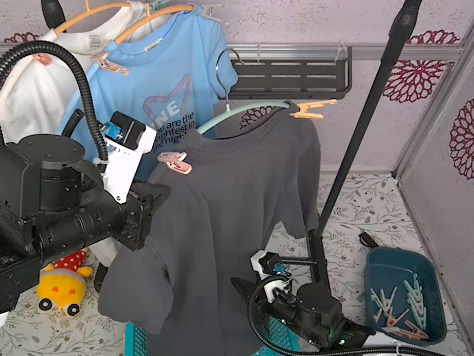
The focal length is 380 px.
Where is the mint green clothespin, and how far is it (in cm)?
(154, 7), 69.3 cm
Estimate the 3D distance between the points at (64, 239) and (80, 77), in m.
0.155
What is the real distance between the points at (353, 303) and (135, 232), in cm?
72.4
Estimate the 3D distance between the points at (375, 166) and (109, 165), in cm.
111.3
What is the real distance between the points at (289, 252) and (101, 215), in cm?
73.8
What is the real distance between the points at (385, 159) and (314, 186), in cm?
62.0
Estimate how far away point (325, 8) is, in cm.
88.9
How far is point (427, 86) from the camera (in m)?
1.049
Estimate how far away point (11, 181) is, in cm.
31.4
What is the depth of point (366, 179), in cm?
123.3
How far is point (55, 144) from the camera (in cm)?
34.6
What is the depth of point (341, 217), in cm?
113.5
